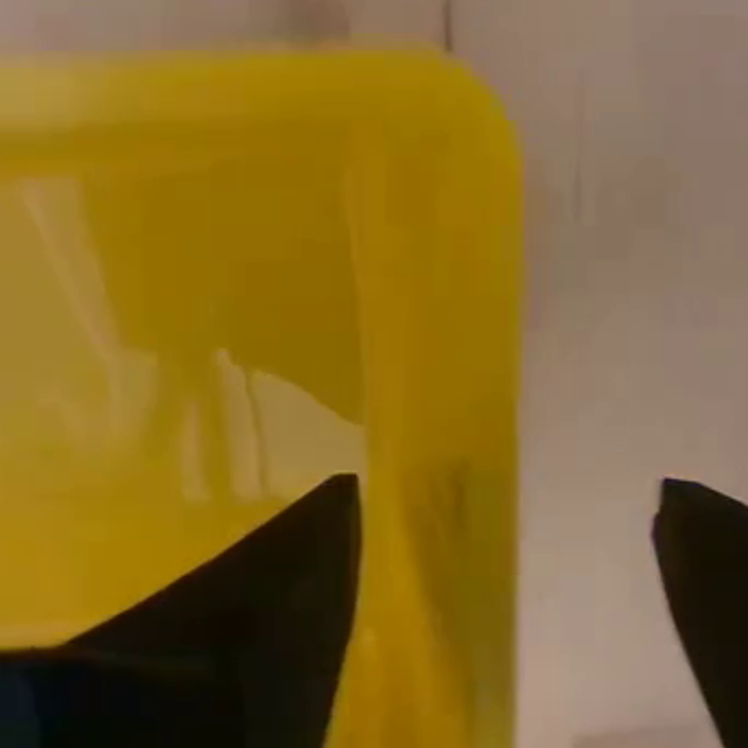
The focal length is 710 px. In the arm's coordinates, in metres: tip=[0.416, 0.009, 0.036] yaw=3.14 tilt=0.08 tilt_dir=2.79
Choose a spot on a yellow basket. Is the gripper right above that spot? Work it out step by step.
Yellow basket: at (73, 232)
Going straight down, the gripper lands at: (490, 399)
Gap right in the image ~ -0.074 m
Gap up in the image ~ 0.036 m
Image right, in the arm's axes = (cos(yaw), sin(yaw)) = (cos(3.14), sin(3.14)) = (-1.000, 0.002)
Image up, in the arm's axes = (-sin(yaw), cos(yaw)) = (-0.002, -1.000)
Move = gap right * image right + gap up * image up = -0.074 * (-1.000, 0.002) + 0.036 * (-0.002, -1.000) = (0.074, -0.036) m
Target = tip + move = (0.416, 0.009) + (0.074, -0.036) = (0.490, -0.027) m
Distance to move = sqrt(0.074**2 + (-0.036)**2) = 0.082 m
Lined up (within 0.02 m)? 0.082 >= 0.02, so no
